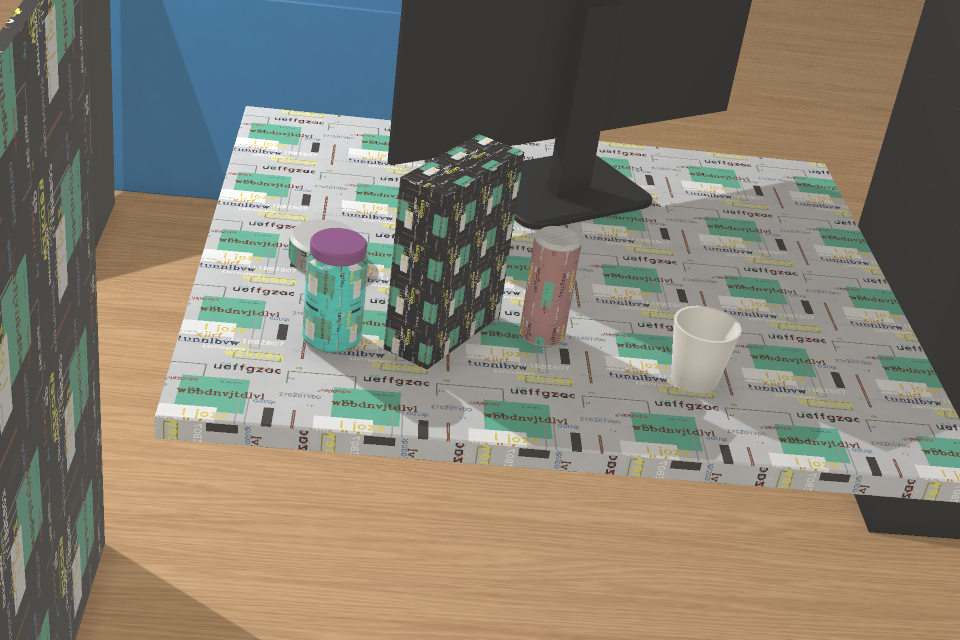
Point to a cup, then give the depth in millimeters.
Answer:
(702, 347), 1509 millimeters

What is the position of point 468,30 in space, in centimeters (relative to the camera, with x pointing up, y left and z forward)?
(35.5, 1.4, 170.3)

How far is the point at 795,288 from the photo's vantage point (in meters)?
1.781

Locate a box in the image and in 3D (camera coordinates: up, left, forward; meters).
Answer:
(451,249), at (0.074, 0.030, 1.465)

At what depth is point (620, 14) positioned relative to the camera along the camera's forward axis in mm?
1786

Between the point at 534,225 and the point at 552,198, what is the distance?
3.23 inches

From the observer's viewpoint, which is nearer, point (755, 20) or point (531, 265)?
point (531, 265)

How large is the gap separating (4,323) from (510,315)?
61.0 cm

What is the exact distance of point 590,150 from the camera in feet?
6.178

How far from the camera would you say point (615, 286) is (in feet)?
5.679

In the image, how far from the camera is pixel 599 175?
197.1cm

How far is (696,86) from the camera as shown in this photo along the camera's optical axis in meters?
1.968

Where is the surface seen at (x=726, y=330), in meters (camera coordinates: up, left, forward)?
(-0.012, -0.276, 1.558)

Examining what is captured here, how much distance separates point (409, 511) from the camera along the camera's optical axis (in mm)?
2687

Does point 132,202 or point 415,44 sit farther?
point 132,202

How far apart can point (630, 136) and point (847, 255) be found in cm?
248.4

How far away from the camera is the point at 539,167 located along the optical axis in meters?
1.970

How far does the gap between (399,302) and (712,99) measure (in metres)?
0.712

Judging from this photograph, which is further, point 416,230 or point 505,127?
point 505,127
